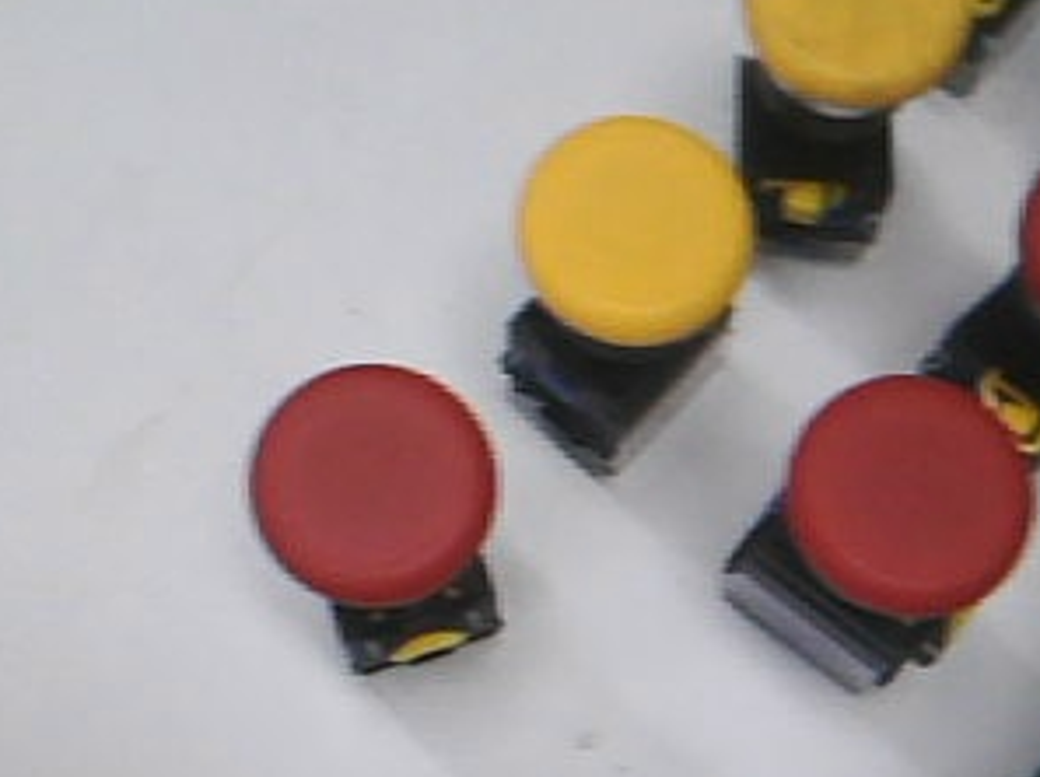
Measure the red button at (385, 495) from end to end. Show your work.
Real size ≈ 3.8 cm
Edges: (288, 398), (461, 571)
Size in pixels = √((461 - 288)² + (571 - 398)²) = 245 px
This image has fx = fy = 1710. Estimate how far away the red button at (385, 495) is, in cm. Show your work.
Distance from the camera = focal length × real size / size in pixels = 1710 × 3.8 / 245 = 26.5 cm
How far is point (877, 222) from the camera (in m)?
0.330
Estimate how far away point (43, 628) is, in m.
0.327
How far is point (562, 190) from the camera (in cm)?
27.1
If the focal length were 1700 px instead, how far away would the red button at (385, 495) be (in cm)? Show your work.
Distance from the camera = focal length × real size / size in pixels = 1700 × 3.8 / 245 = 26.4 cm
